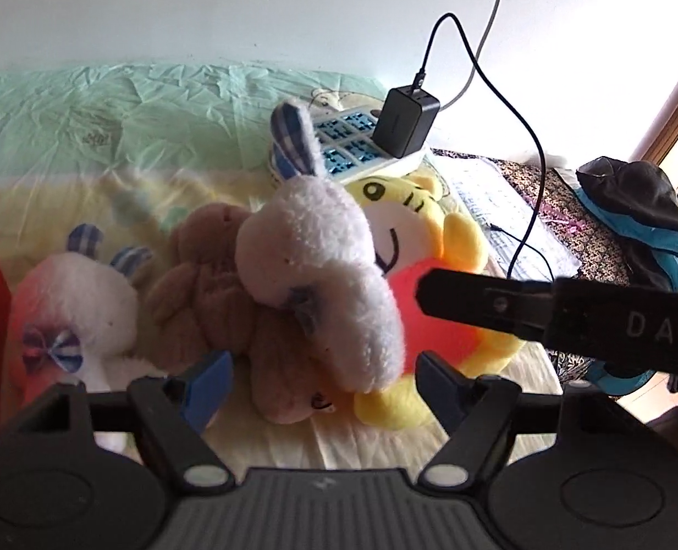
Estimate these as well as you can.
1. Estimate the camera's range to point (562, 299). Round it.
About 9 cm from the camera.
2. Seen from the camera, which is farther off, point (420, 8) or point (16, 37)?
Point (420, 8) sits farther back.
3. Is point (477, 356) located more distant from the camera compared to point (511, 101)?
No
